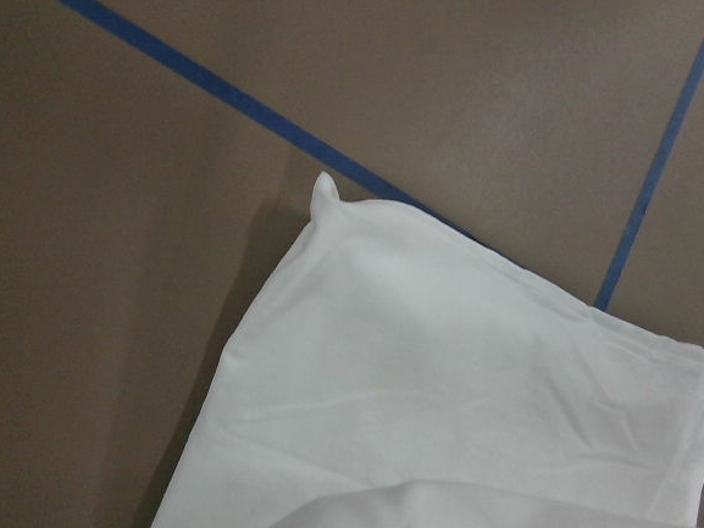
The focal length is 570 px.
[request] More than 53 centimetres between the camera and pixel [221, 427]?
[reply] No.
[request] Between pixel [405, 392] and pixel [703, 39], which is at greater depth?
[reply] pixel [703, 39]
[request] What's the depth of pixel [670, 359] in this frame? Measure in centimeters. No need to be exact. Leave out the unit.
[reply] 37
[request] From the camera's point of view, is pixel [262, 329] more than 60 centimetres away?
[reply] No.
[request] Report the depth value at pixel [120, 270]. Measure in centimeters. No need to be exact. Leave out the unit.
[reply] 28
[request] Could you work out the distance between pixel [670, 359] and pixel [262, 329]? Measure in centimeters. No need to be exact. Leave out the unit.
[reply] 27
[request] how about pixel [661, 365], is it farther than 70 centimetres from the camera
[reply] No.
